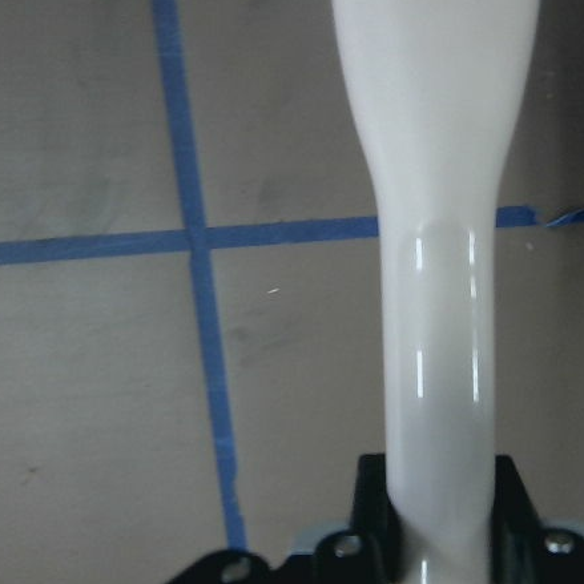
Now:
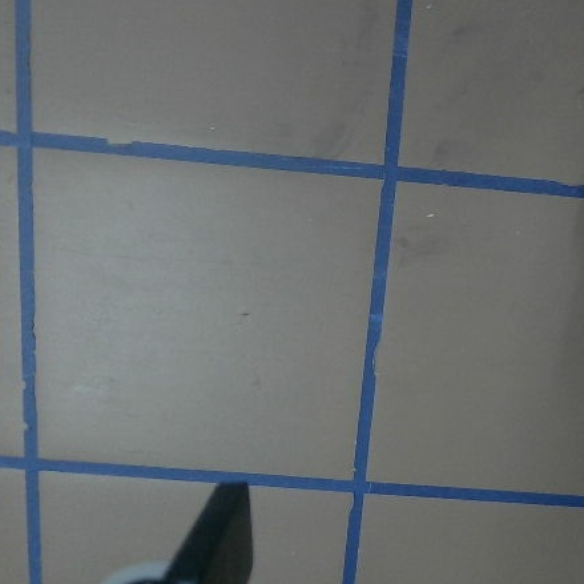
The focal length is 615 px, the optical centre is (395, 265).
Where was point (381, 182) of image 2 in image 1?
[186, 256]
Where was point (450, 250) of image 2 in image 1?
[314, 334]
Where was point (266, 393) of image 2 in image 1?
[96, 561]
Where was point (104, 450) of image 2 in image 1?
out of view
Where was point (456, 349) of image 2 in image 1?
[352, 462]
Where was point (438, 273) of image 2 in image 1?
[303, 368]
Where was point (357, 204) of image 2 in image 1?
[157, 292]
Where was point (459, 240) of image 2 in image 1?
[325, 317]
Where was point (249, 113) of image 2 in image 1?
out of view
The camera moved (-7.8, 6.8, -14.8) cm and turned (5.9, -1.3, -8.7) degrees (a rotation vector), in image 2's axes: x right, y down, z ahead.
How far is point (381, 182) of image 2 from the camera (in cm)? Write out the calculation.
In image 1: (186, 256)
Lens distortion: small
Corrected for the turn = (186, 256) rotated by (-5.9, 1.3, 8.7) degrees = (200, 289)
Disparity in x = 200 - 381 = -181 px
Pixels from centre = 200 - 395 = -195 px
Depth = (focal length * move right - pixels from centre * move ahead) / disparity = (615 * (-7.8) - (-195) * (-14.8)) / (-181) = (-4797 - 2886) / (-181) = -7683 / (-181) = 42.4 cm
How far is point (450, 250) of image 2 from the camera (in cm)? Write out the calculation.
In image 1: (314, 334)
Lens distortion: small
Corrected for the turn = (314, 334) rotated by (-5.9, 1.3, 8.7) degrees = (312, 386)
Disparity in x = 312 - 450 = -138 px
Pixels from centre = 312 - 395 = -83 px
Depth = (focal length * move right - pixels from centre * move ahead) / disparity = (615 * (-7.8) - (-83) * (-14.8)) / (-138) = (-4797 - 1228.4) / (-138) = -6025.4 / (-138) = 43.7 cm
